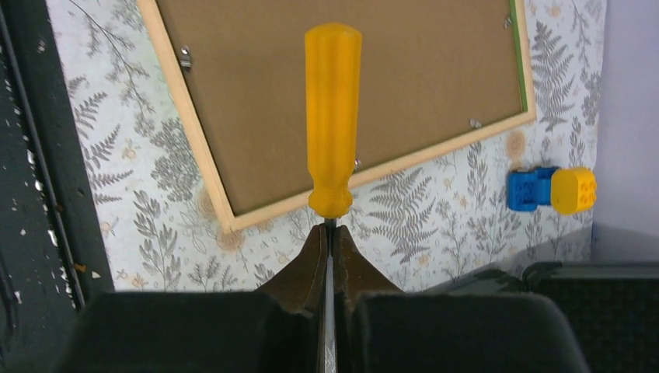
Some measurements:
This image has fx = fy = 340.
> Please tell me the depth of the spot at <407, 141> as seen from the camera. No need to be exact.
roughly 40 cm
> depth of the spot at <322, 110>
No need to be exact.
roughly 11 cm
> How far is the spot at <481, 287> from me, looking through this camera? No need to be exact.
roughly 45 cm
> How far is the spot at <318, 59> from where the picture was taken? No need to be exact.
roughly 10 cm
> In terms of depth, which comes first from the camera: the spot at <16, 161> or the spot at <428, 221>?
the spot at <16, 161>
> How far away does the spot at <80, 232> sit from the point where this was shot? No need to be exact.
roughly 31 cm
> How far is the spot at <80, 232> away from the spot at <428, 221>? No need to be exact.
roughly 39 cm
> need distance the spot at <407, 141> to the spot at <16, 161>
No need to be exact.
roughly 38 cm
